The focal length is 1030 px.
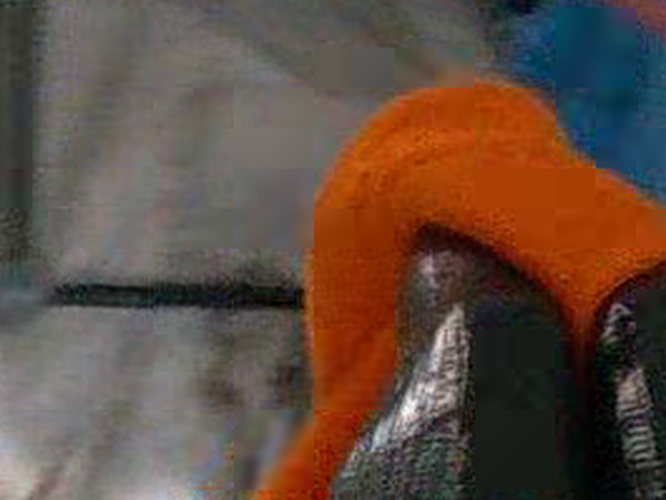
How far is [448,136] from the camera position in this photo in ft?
0.30

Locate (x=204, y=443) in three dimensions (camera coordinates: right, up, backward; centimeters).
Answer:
(-11.4, -17.7, -97.4)

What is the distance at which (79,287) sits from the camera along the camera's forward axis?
106.8cm

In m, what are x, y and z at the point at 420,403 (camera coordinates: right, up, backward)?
(0.006, -0.010, -0.067)

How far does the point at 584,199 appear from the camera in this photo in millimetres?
80

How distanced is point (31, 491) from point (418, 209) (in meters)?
0.88

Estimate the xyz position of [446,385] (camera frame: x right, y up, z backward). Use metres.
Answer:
(0.008, -0.009, -0.067)

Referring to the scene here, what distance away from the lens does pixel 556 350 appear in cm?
7.0

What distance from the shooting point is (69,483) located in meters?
0.92

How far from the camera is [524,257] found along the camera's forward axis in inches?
3.09

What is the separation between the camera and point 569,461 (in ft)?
0.21

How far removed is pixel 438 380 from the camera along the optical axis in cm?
6.8

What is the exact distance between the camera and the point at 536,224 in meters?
0.08
